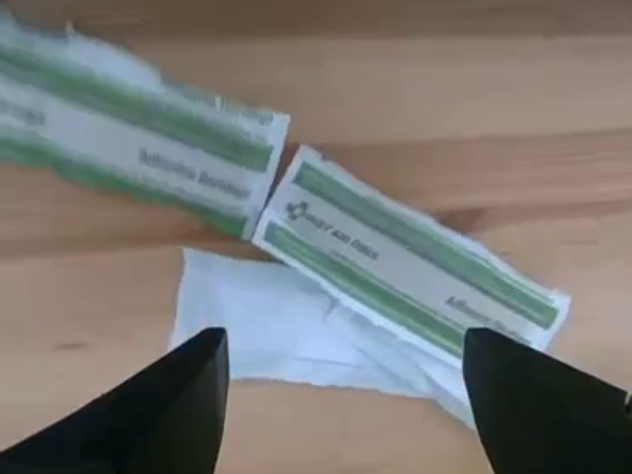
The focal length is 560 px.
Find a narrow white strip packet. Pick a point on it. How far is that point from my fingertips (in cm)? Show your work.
Where the fingertips would meet: pixel (353, 357), depth ~ 11.0 cm
Narrow white strip packet: pixel (21, 93), depth ~ 12.5 cm
Ahead = object depth - fingertip depth = 12.5 - 11.0 = 1.5 cm
Right of the fingertips ~ -7.4 cm
Down from the fingertips ~ -5.7 cm
Straight-line distance = sqrt(ahead**2 + right**2 + down**2) = sqrt(1.5**2 + (-7.4)**2 + (-5.7)**2) = 9.5 cm
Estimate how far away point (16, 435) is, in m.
0.15
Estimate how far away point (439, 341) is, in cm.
15.4
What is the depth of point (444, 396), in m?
0.16
